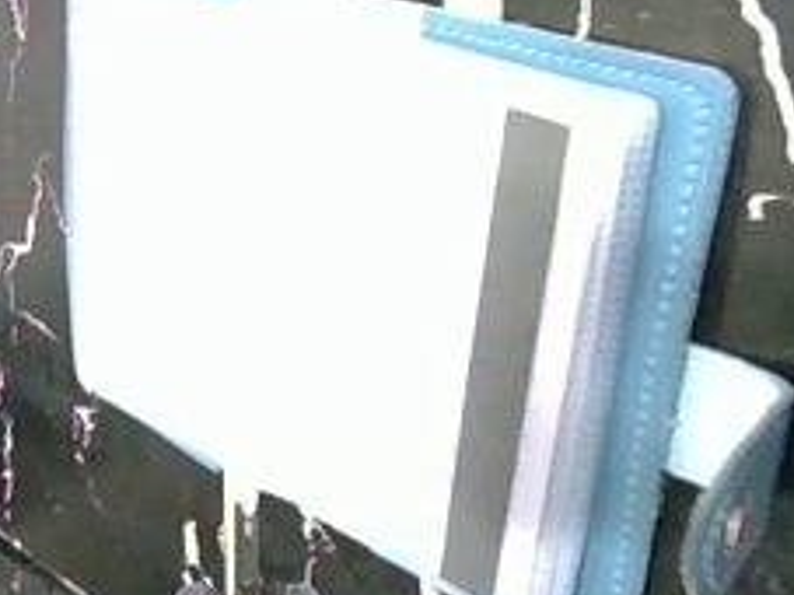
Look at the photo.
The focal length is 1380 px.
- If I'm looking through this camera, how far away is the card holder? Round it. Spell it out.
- Twenty-three centimetres.
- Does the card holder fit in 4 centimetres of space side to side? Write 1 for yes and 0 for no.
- 0
